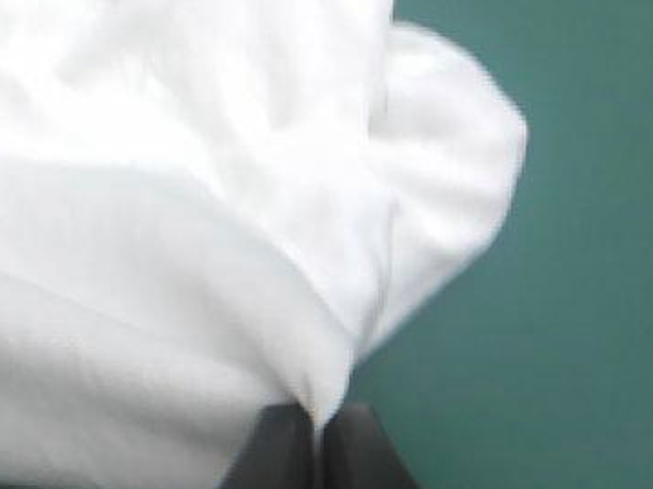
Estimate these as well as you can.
Input: How far back from the lens is the point at (180,124)?
Output: 20.2 centimetres
Input: Tell me the distance from the viewpoint to the point at (486,406).
Output: 24.1 centimetres
Input: Give the depth of the point at (630,426) relative to the camera.
Output: 24.3 centimetres
Input: In three-dimensional space, how far apart are the point at (142,426) and the point at (180,124)?
Output: 8.2 centimetres
